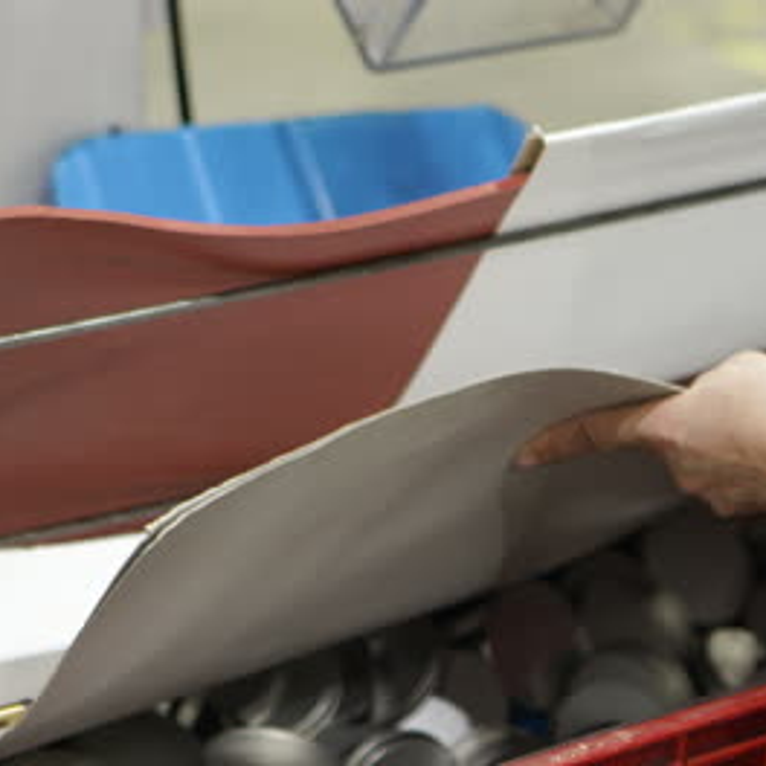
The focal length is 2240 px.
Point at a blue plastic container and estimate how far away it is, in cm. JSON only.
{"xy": [291, 166], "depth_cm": 174.1}
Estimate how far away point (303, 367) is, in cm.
145.5
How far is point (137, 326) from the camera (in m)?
1.374
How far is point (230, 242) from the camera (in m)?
1.357
